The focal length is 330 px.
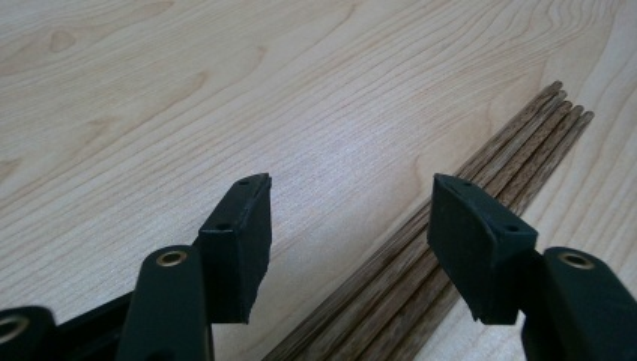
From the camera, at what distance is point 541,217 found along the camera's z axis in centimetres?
13.6

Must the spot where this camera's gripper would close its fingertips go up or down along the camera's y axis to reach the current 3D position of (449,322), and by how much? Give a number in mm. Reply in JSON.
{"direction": "down", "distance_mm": 42}

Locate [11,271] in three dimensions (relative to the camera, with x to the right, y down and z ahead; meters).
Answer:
(-0.104, 0.031, 0.110)

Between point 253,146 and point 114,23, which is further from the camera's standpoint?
point 114,23

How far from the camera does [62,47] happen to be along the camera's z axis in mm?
158

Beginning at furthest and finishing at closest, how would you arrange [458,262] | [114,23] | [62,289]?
1. [114,23]
2. [62,289]
3. [458,262]

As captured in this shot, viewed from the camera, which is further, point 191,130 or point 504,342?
point 191,130

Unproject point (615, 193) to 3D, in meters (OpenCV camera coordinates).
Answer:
(0.133, 0.005, 0.145)

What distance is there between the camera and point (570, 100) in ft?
0.557

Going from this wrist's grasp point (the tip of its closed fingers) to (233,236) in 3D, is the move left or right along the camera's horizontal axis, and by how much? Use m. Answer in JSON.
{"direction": "left", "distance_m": 0.027}

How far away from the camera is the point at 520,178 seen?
139 millimetres

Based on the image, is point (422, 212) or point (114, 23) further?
point (114, 23)

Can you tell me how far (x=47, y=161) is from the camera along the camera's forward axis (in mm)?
129

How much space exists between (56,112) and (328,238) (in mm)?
129

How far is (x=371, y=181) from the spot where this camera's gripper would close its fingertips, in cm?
2.8

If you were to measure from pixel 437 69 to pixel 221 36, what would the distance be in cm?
11.5

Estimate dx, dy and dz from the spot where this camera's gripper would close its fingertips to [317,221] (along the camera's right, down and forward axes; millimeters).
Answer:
(-10, 8, 13)

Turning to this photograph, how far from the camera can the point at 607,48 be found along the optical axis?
0.193 metres

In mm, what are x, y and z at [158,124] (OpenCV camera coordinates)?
(-70, -25, 142)

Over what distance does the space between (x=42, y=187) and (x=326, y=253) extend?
112mm

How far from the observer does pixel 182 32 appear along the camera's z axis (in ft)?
0.555

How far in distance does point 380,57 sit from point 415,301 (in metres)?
0.123

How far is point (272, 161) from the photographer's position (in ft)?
0.452

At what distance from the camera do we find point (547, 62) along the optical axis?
18.2cm

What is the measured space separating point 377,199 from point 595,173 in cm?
10.5

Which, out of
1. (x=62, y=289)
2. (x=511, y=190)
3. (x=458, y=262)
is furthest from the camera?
(x=511, y=190)

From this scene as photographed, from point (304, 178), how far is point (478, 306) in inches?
3.19
